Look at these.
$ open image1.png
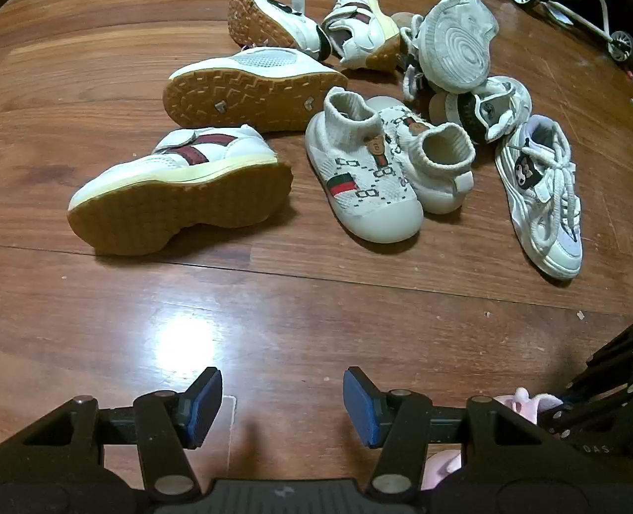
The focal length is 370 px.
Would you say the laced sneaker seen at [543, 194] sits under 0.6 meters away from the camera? Yes
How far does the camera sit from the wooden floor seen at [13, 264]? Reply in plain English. It's 0.241 meters away.
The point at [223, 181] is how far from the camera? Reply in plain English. 0.234 meters, roughly.
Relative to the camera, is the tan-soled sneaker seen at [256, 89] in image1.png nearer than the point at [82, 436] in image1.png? No
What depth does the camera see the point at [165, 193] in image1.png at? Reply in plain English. It's roughly 0.219 meters from the lens.
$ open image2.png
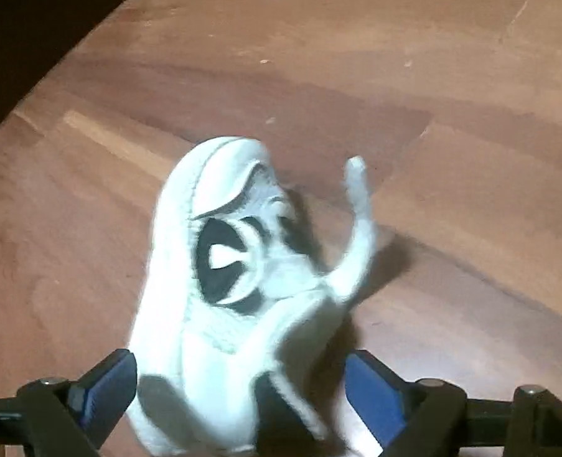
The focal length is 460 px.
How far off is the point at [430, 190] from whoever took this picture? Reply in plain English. I'd estimate 0.229 meters.
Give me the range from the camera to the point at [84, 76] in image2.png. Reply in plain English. Roughly 0.561 meters.
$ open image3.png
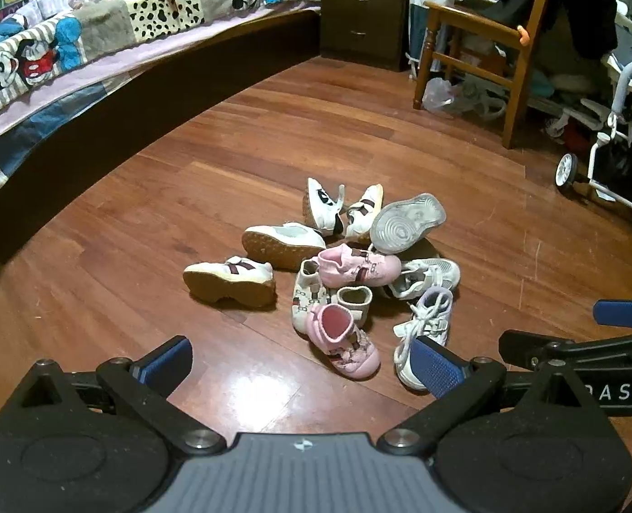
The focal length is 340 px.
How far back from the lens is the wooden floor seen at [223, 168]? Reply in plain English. Estimated at 0.881 meters.
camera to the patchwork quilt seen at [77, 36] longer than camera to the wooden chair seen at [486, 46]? No
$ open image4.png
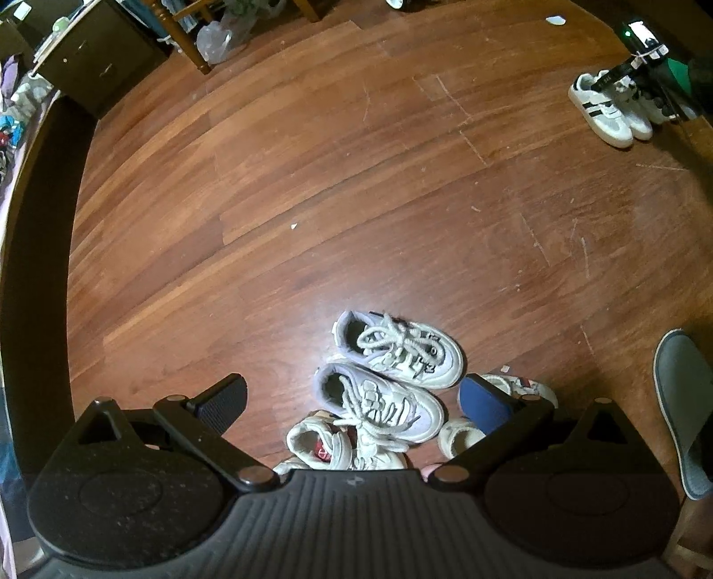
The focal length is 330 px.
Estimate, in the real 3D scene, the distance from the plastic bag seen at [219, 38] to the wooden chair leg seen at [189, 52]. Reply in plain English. Roughly 0.126 meters.
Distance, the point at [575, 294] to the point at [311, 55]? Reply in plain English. About 0.784 meters apart.
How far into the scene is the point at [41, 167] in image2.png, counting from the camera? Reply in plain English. Somewhere near 0.458 meters.
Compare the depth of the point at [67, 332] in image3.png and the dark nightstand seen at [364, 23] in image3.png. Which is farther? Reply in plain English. Farther: the dark nightstand seen at [364, 23] in image3.png
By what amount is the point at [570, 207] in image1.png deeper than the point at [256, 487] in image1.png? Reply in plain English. About 0.226 meters.
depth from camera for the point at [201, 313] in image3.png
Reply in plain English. Close to 0.578 meters.
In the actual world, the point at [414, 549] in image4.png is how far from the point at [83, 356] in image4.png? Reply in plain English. They're about 0.966 meters apart.
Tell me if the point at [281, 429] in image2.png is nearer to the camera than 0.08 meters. No
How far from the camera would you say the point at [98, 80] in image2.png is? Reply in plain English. 0.526 meters.
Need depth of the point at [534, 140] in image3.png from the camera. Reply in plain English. 1.132 meters or so.
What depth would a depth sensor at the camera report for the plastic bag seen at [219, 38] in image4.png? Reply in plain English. That's 0.764 meters.
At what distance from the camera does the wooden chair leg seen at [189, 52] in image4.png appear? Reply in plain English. Looks like 0.709 meters.
